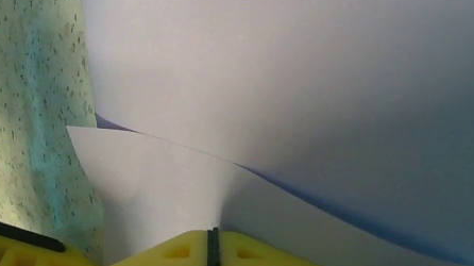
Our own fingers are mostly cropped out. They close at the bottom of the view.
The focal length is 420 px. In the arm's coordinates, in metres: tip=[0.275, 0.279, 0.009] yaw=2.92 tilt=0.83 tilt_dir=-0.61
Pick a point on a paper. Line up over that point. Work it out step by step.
Paper: pixel (317, 14)
Where the gripper would land: (223, 249)
Offset right in the picture ≈ 0.023 m
Offset up in the picture ≈ 0.051 m
Picture right, in the arm's axes = (cos(yaw), sin(yaw)) = (cos(2.92), sin(2.92)) = (-0.976, 0.220)
Picture up, in the arm's axes = (-sin(yaw), cos(yaw)) = (-0.220, -0.976)
Move = offset right × picture right + offset up × picture up = 0.023 × (-0.976, 0.220) + 0.051 × (-0.220, -0.976) = (-0.034, -0.045) m
Target = tip + move = (0.275, 0.279) + (-0.034, -0.045) = (0.241, 0.234) m
Distance to move = √((-0.034)² + (-0.045)²) = 0.056 m
Lined up to begin with (within 0.02 m)? 0.056 ≥ 0.02, so no
